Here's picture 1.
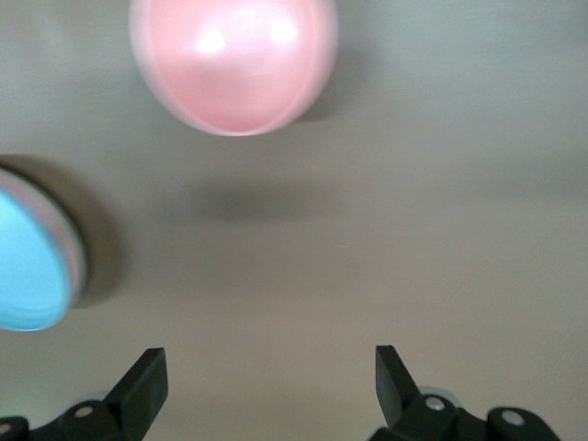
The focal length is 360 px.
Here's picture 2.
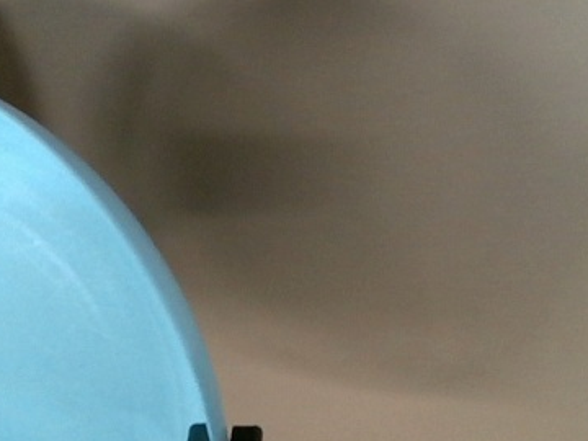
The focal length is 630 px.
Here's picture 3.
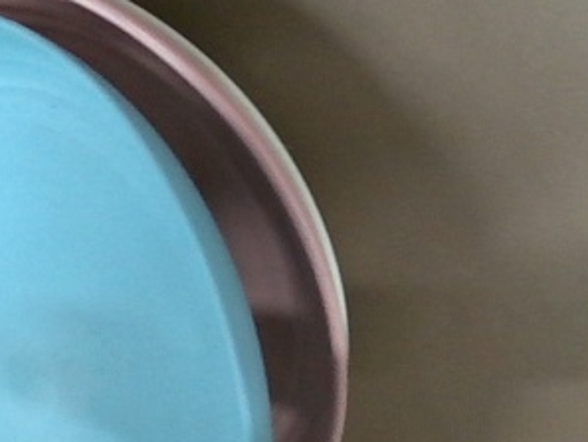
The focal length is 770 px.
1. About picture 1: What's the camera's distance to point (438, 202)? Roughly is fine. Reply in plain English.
The distance from the camera to point (438, 202) comes out to 337 mm.
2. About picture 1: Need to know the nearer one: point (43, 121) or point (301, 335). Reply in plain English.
Of point (43, 121) and point (301, 335), the shallower in depth is point (43, 121).
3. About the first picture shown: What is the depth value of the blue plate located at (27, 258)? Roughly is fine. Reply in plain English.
The blue plate located at (27, 258) lies at roughly 390 mm from the camera.
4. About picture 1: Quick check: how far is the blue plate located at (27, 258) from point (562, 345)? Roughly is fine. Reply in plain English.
The distance of the blue plate located at (27, 258) from point (562, 345) is about 598 mm.
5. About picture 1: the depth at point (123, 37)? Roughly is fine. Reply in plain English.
The scene depth at point (123, 37) is 309 mm.
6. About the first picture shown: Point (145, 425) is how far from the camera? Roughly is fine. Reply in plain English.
The photo places point (145, 425) at a depth of 128 mm.
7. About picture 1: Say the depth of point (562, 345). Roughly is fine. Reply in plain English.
The scene depth at point (562, 345) is 387 mm.
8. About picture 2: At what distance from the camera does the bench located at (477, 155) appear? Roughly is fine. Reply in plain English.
The camera is separated from the bench located at (477, 155) by 254 mm.
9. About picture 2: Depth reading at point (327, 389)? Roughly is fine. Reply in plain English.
The scene depth at point (327, 389) is 345 mm.
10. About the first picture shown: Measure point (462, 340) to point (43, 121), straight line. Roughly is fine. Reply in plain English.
The distance separating point (462, 340) and point (43, 121) is roughly 502 mm.
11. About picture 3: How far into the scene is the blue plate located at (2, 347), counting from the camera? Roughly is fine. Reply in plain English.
Measured from the camera, the blue plate located at (2, 347) is 210 mm away.
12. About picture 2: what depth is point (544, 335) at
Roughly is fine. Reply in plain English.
The distance between the lens and point (544, 335) is 293 mm.
